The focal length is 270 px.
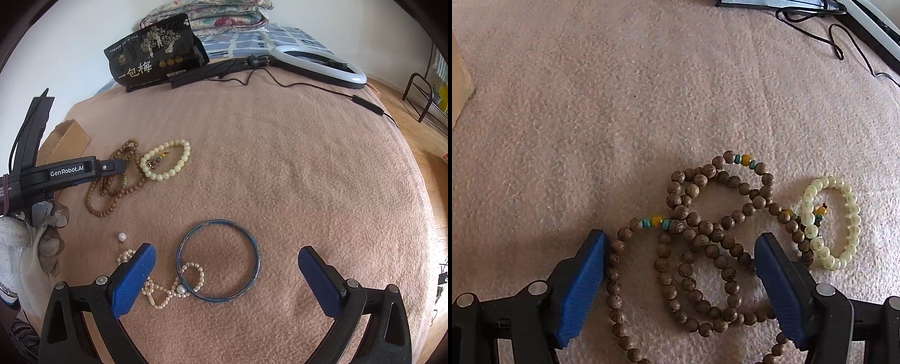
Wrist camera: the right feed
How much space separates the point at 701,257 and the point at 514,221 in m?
0.089

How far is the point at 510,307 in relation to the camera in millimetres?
68

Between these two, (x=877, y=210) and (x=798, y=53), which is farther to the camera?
(x=798, y=53)

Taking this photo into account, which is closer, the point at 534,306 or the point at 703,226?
the point at 534,306

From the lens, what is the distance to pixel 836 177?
0.155 meters

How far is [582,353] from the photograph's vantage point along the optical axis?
93 mm

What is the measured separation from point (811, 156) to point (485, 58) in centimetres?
23.0

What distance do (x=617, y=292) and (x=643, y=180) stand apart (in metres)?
0.054

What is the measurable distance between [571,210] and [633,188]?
31 millimetres

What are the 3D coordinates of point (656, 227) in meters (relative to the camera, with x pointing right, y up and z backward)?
(-0.009, -0.020, -0.117)

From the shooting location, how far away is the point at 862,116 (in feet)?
0.649

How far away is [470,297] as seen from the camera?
2.48 inches

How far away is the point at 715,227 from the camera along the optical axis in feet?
0.385

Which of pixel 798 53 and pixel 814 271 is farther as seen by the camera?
pixel 798 53

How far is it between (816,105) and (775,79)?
0.038 metres

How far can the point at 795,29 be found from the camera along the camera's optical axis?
22.3 centimetres

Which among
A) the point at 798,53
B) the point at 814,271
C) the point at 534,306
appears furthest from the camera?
the point at 798,53

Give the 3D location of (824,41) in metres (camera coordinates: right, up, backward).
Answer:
(0.156, 0.146, -0.221)

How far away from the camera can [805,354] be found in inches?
4.39

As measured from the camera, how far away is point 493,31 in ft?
0.462

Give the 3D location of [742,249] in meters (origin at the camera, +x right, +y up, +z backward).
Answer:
(0.030, -0.031, -0.118)

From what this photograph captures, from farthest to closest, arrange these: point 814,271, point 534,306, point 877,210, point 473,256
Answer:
point 877,210 → point 814,271 → point 473,256 → point 534,306

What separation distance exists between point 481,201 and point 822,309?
14.7cm
